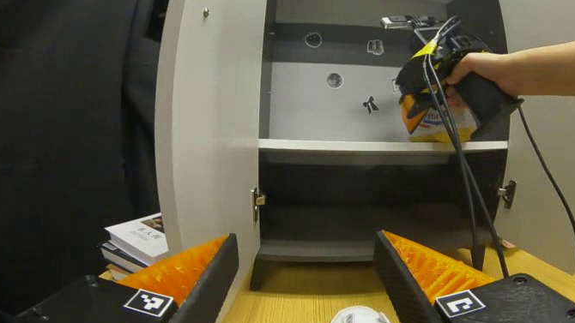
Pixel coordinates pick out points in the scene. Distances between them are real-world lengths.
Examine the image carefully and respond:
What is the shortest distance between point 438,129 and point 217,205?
342 mm

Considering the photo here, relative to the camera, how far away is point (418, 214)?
1.870 ft

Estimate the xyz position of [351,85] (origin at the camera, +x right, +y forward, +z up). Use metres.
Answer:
(0.161, 0.654, 0.217)

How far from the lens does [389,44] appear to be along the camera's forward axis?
61.5 centimetres

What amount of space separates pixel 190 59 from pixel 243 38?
0.501 ft

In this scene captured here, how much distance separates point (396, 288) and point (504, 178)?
0.473 m

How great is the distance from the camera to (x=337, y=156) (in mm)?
654

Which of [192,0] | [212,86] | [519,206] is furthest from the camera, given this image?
[519,206]

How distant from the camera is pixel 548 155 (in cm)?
28.5

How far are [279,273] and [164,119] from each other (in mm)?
494

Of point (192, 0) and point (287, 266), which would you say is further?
point (287, 266)

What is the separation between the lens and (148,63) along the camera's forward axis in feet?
2.482

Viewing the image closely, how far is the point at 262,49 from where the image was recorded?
0.416 metres

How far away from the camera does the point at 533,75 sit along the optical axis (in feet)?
0.578

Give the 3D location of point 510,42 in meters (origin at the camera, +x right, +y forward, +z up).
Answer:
(0.421, 0.342, 0.238)

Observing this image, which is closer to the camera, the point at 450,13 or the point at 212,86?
the point at 212,86

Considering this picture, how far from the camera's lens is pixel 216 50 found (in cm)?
23.1

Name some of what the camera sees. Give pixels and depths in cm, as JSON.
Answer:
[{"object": "shoe cabinet", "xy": [369, 147], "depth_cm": 39.7}]
